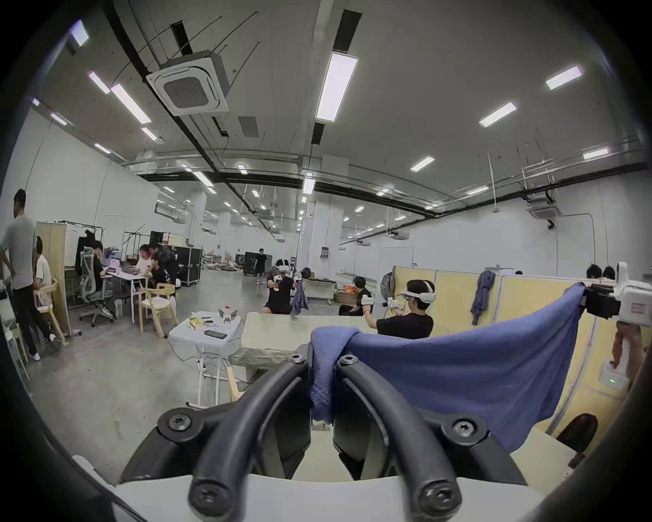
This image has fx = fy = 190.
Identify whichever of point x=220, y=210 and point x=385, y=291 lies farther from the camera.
In terms of distance to the camera, between point x=220, y=210 and point x=385, y=291 the larger belongs to point x=220, y=210.

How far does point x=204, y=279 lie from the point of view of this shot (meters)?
The camera is separated from point x=204, y=279 by 6.47 metres.

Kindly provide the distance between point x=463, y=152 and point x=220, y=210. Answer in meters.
The distance separating point x=463, y=152 and point x=220, y=210 is roughly 9.23 metres.

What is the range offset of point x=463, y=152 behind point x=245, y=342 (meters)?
The front-to-back separation from point x=245, y=342 back to point x=463, y=152 is 2.88 metres.

